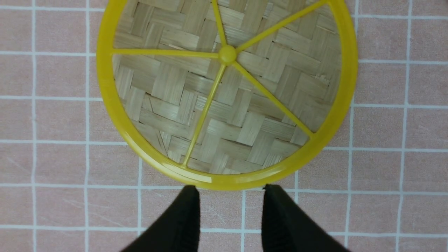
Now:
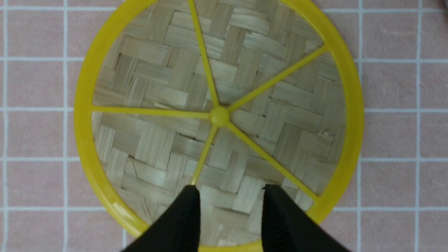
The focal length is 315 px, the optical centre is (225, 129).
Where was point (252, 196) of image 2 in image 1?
[255, 130]
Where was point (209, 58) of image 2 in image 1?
[219, 5]
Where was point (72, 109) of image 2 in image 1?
[93, 54]
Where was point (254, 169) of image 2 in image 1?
[257, 106]
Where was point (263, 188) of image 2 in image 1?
[264, 123]
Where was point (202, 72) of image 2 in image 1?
[212, 18]
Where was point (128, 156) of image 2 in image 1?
[145, 93]
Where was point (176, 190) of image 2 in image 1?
[188, 125]
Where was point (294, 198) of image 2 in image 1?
[292, 134]
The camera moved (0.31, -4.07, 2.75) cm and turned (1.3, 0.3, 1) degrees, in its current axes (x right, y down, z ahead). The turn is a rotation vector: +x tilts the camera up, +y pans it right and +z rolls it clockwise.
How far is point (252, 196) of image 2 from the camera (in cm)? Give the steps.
Match in image 1: (255, 130)
Lens distortion: small
With the camera's turn undone = (255, 130) rotated by (-1.3, -0.3, -1) degrees = (253, 137)
Parallax in y = 137 - 196 = -59 px
Pixels from centre = 137 - 129 = 8 px
Depth = (focal length * move down - pixels from centre * move ahead) / parallax = (315 * (-4.07) - 8 * 2.75) / (-59) = (-1282.05 - 22) / (-59) = -1304.05 / (-59) = 22.1 cm
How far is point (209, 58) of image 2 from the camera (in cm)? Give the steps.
Match in image 1: (219, 5)
Lens distortion: small
With the camera's turn undone = (219, 5) rotated by (-1.3, -0.3, -1) degrees = (215, 13)
Parallax in y = 13 - 58 = -45 px
Pixels from centre = 13 - 129 = -116 px
Depth = (focal length * move down - pixels from centre * move ahead) / parallax = (315 * (-4.07) - (-116) * 2.75) / (-45) = (-1282.05 - (-319)) / (-45) = -963.05 / (-45) = 21.4 cm
